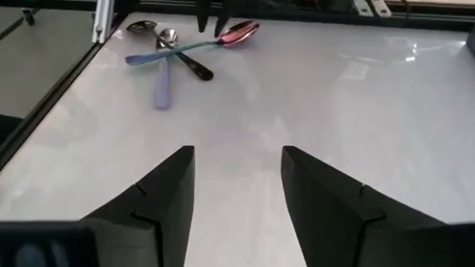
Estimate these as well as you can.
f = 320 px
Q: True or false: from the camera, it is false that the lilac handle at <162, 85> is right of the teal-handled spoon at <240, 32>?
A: true
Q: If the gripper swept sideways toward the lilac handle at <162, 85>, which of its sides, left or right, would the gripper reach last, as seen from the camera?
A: left
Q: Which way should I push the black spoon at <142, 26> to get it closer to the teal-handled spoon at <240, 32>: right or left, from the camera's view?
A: right
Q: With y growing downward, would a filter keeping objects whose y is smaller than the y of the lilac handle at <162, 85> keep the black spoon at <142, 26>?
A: yes
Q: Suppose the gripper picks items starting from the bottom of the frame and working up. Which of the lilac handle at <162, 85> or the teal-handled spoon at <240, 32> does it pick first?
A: the lilac handle
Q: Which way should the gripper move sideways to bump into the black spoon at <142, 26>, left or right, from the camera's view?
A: left
